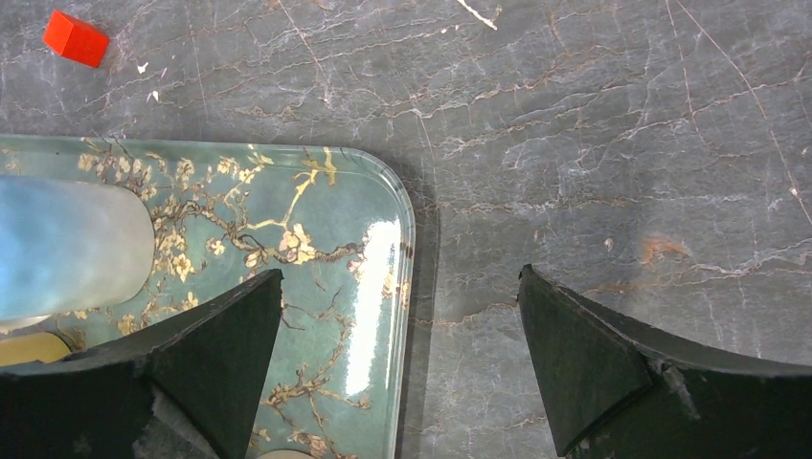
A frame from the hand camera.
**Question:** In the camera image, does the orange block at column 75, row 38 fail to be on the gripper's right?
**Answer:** yes

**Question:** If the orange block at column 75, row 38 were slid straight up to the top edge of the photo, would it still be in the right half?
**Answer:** no

